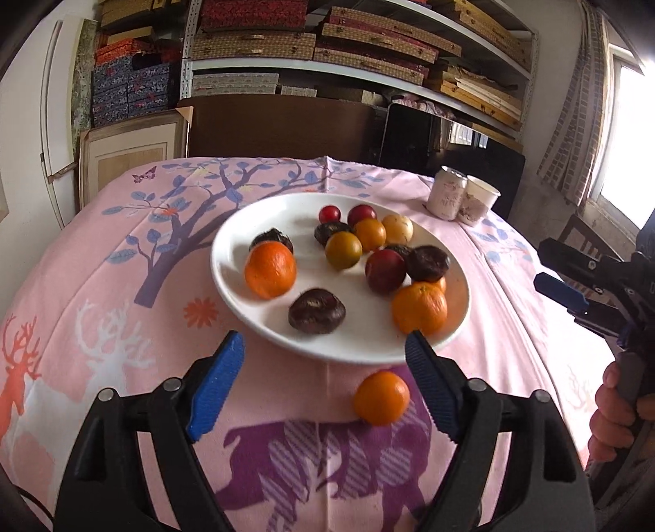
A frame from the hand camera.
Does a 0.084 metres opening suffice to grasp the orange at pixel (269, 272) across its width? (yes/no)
yes
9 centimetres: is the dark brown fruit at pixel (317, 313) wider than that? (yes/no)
no
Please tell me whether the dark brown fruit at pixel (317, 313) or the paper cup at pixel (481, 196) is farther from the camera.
the paper cup
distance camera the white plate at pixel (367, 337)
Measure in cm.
approx. 19.6 centimetres
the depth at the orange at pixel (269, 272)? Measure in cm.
approx. 18.9 centimetres
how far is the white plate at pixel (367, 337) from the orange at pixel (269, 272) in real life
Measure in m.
approx. 0.093 metres
